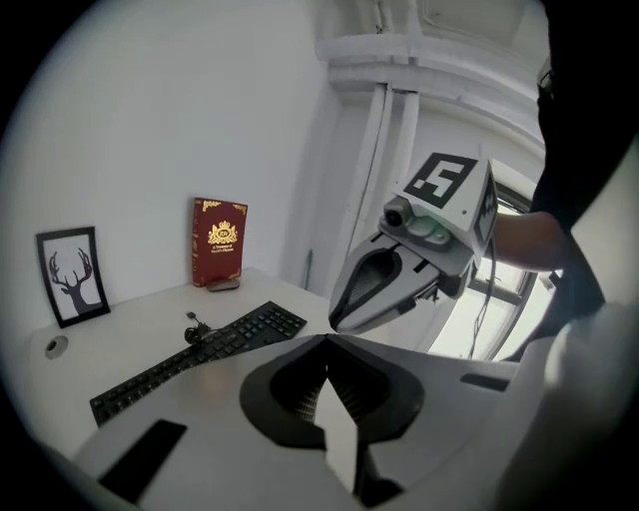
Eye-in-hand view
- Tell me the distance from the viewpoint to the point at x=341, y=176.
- 91.5 centimetres or so.
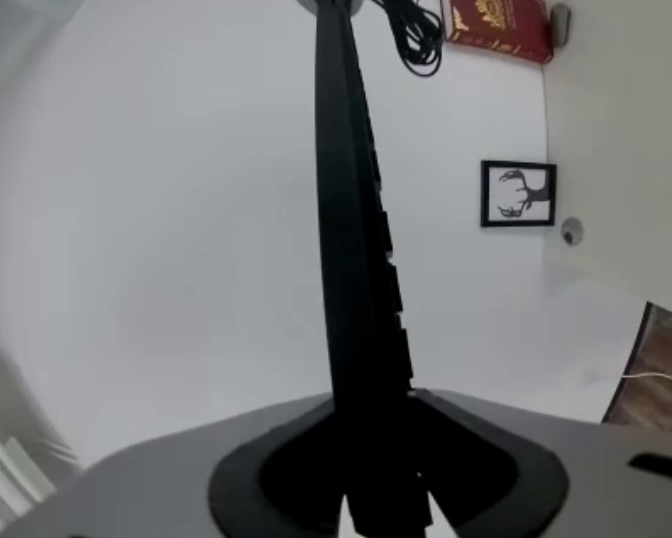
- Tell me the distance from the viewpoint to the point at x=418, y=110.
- 43.0 centimetres or so.
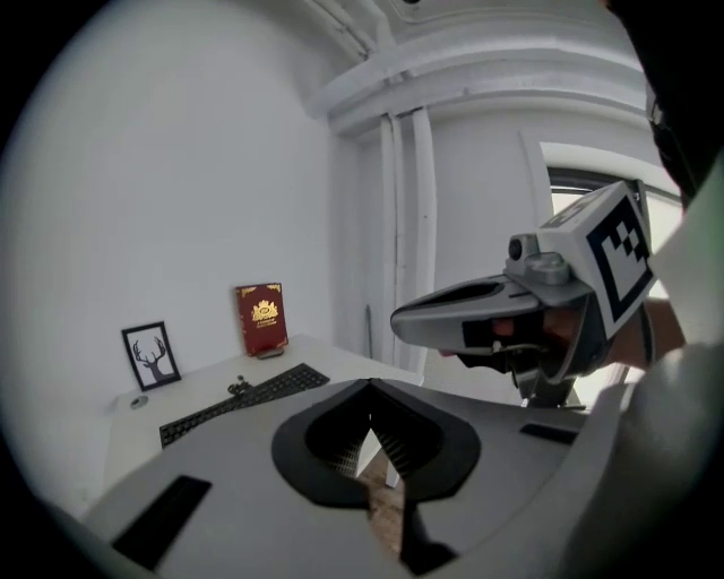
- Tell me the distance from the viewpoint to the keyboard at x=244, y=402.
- 31.4 centimetres or so.
